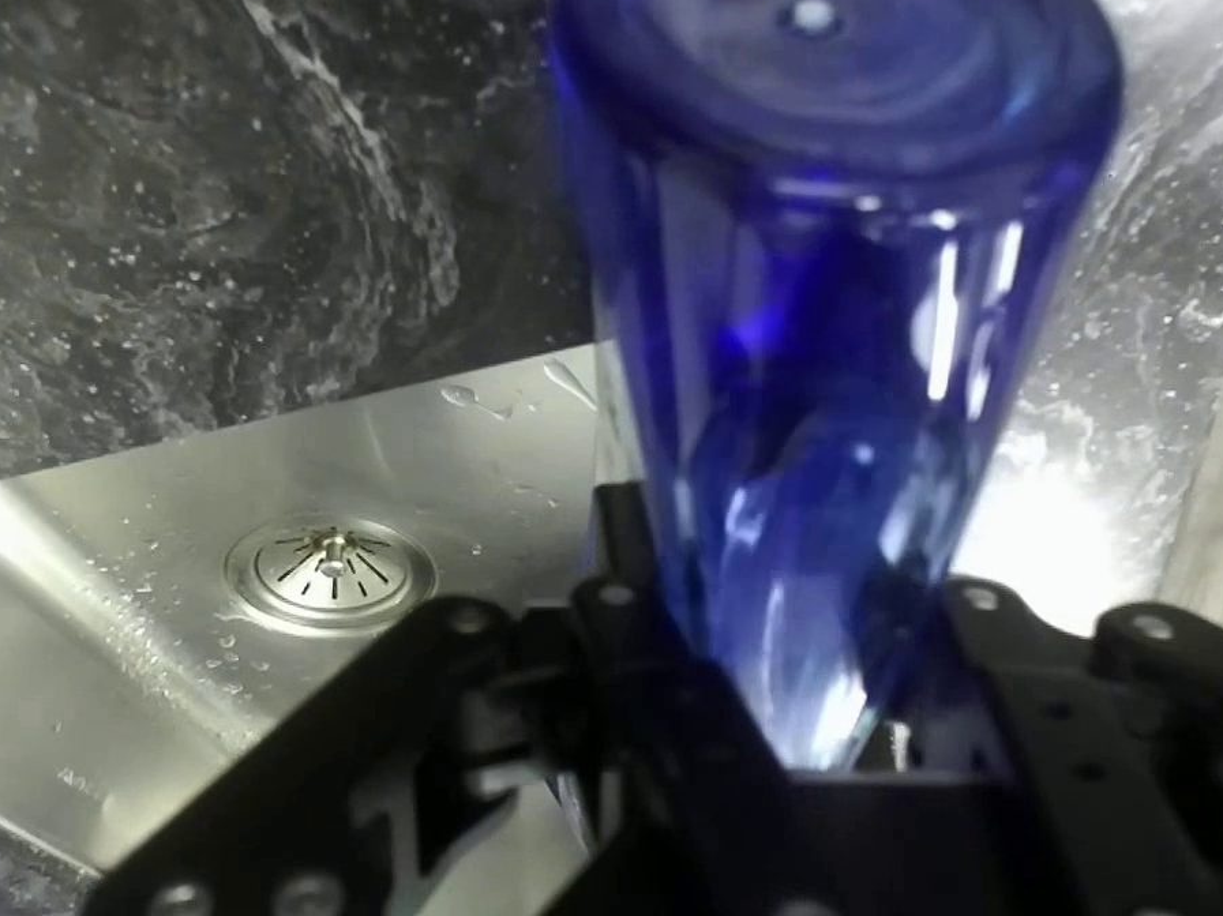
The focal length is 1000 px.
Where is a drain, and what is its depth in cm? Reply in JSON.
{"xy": [326, 573], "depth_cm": 54.8}
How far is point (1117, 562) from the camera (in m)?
0.314
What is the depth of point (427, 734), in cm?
10.0
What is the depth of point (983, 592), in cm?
12.8
